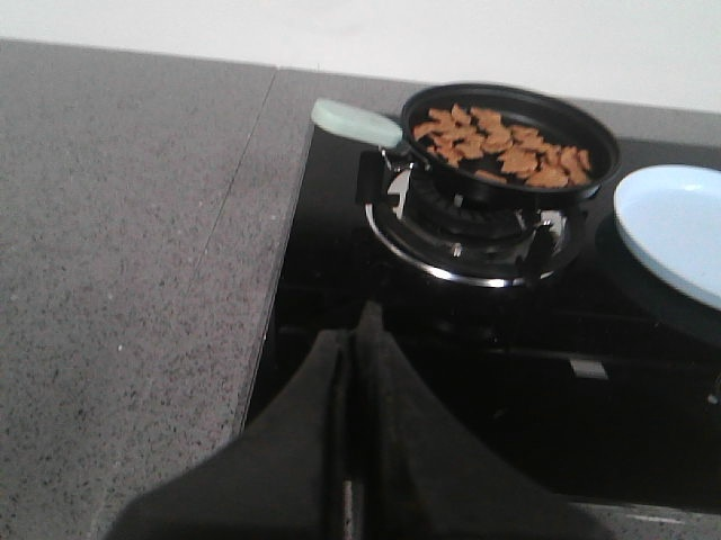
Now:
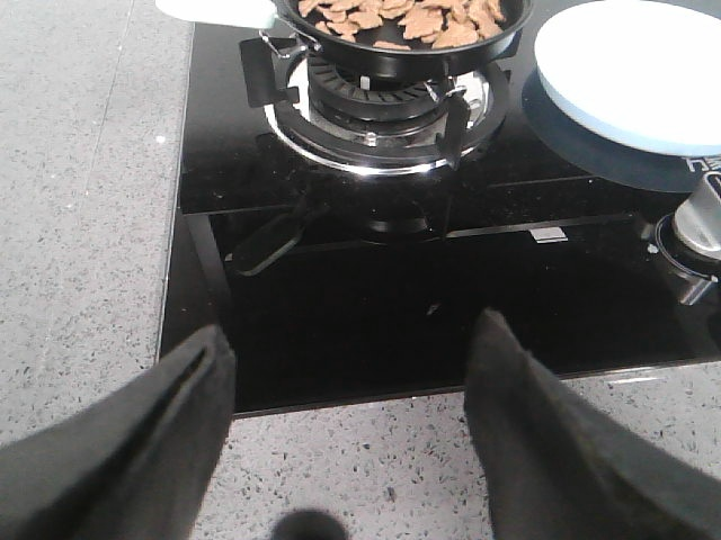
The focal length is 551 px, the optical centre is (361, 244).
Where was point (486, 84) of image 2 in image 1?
[564, 219]
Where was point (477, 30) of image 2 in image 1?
[567, 176]
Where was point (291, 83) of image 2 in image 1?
[391, 189]
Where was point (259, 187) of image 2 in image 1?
[352, 273]
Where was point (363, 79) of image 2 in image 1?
[457, 197]
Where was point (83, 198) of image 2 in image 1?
[202, 255]
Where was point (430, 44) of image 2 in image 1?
[524, 180]
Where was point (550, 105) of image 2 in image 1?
[622, 248]
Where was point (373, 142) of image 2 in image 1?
[458, 252]
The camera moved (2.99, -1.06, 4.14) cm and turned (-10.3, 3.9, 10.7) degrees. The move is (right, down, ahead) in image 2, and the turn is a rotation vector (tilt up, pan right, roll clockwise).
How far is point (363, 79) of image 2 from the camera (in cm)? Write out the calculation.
In image 1: (457, 197)
Lens distortion: small
Corrected for the turn = (457, 197) rotated by (10.3, -3.9, -10.7) degrees = (401, 82)
Disparity in x = 401 - 363 = 38 px
Pixels from centre = 401 - 361 = 40 px
Depth = (focal length × move right - pixels from centre × move ahead) / disparity = (551 × 2.99 - 40 × 4.14) / 38 = (1647.49 - 165.6) / 38 = 1481.89 / 38 = 39.0 cm
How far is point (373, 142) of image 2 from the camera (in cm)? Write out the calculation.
In image 1: (458, 252)
Lens distortion: small
Corrected for the turn = (458, 252) rotated by (10.3, -3.9, -10.7) degrees = (412, 138)
Disparity in x = 412 - 373 = 39 px
Pixels from centre = 412 - 361 = 51 px
Depth = (focal length × move right - pixels from centre × move ahead) / disparity = (551 × 2.99 - 51 × 4.14) / 39 = (1647.49 - 211.14) / 39 = 1436.35 / 39 = 36.8 cm
